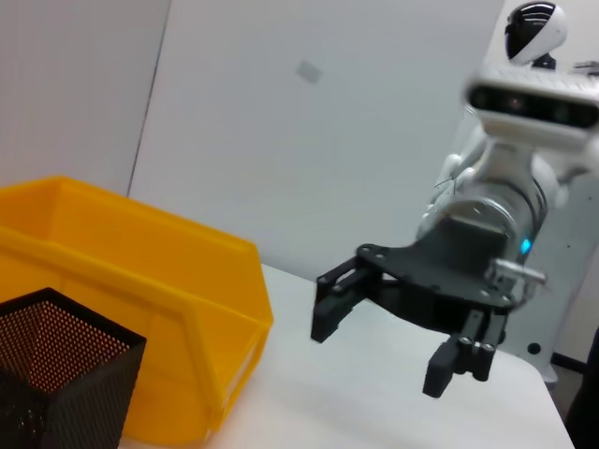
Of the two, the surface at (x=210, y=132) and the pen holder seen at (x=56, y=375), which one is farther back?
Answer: surface at (x=210, y=132)
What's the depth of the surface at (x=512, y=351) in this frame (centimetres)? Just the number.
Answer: 195.9
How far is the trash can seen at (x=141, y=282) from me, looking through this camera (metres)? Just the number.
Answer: 0.346
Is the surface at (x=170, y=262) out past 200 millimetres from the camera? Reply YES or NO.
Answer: YES.
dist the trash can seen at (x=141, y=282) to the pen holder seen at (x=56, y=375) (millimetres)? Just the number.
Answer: 71
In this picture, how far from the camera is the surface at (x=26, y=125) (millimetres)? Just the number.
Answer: 544
